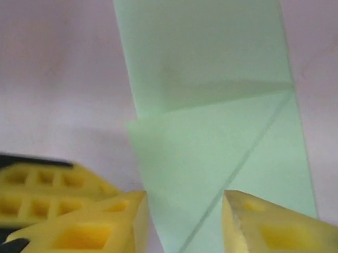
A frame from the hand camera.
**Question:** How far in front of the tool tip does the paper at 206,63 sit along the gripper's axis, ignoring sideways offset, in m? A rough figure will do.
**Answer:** 0.08

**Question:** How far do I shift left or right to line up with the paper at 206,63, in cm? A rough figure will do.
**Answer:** 1 right

